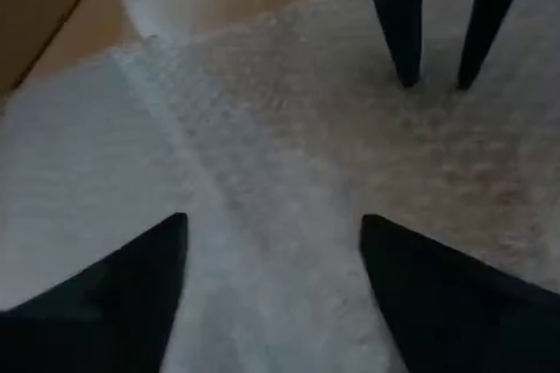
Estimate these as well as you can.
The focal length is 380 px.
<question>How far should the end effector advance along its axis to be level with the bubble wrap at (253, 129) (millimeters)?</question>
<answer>74 mm.</answer>
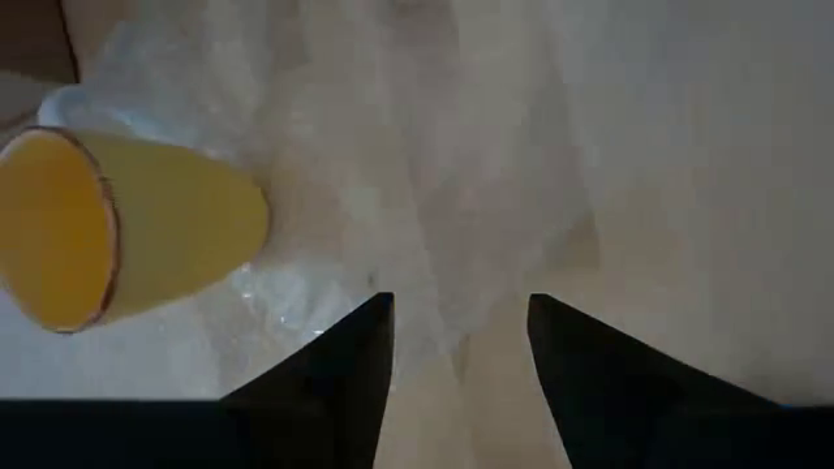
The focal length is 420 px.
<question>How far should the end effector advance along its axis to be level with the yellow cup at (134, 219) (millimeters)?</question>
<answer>67 mm.</answer>
